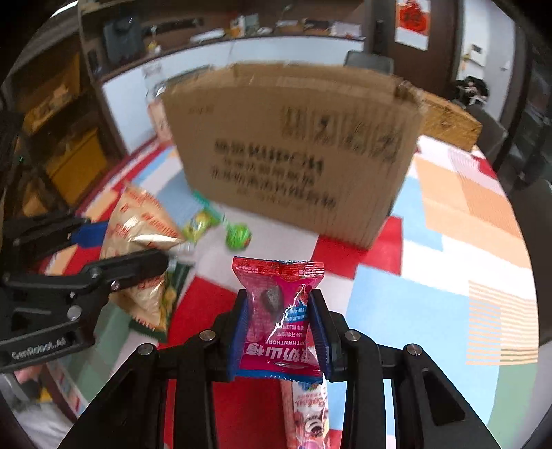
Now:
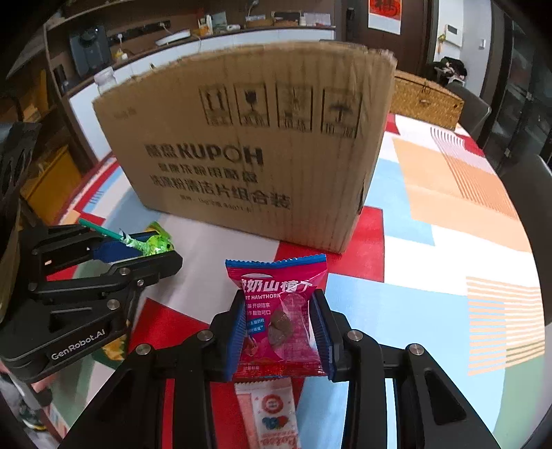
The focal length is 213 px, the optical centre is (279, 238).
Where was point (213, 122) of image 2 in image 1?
[287, 134]
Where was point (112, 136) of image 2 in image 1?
[179, 127]
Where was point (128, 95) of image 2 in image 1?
[208, 95]
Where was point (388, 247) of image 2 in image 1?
[405, 248]
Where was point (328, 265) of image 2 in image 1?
[357, 258]
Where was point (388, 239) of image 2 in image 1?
[406, 242]
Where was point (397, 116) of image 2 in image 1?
[420, 137]
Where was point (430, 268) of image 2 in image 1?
[438, 270]
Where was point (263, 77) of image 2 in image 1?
[336, 109]
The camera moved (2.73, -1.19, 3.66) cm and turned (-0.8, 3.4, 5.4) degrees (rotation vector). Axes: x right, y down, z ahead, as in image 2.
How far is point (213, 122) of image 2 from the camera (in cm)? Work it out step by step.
Same point in image 1: (287, 134)
Lens distortion: too large to triangulate
Estimated depth ≈ 10.1 cm
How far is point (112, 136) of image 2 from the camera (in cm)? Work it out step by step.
Same point in image 1: (179, 127)
Lens distortion: too large to triangulate
Estimated depth ≈ 12.8 cm
